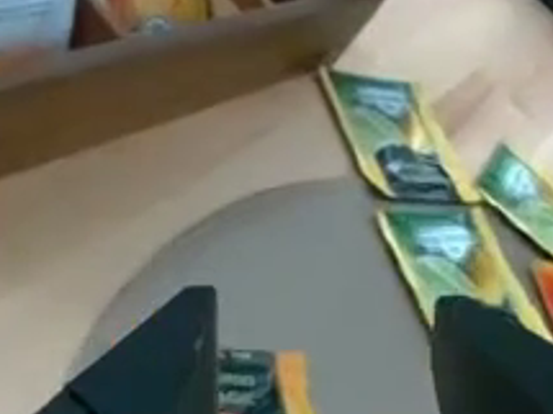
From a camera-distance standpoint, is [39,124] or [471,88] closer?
[39,124]

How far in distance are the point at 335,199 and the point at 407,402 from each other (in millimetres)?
90

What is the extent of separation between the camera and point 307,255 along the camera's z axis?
0.32 meters

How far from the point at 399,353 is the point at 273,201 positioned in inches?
2.97

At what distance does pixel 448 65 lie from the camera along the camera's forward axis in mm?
472

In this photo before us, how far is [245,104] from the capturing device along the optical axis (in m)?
0.36

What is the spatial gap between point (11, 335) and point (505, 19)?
16.34 inches

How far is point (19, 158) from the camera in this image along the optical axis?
0.27 metres

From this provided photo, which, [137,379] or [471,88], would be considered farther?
[471,88]

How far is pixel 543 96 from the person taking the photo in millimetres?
508

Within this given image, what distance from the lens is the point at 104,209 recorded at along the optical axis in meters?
0.28

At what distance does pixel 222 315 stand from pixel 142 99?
0.08 meters

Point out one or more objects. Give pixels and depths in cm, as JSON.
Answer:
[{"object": "wooden box", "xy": [75, 73], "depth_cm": 25.3}]

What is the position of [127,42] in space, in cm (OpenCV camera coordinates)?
(-4.9, -5.4, 27.0)

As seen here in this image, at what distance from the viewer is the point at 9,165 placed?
0.874 feet

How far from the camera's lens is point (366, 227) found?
13.72 inches

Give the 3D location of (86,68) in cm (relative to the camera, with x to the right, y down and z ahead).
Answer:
(-5.9, -4.3, 25.6)

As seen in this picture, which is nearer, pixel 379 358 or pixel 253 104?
pixel 379 358
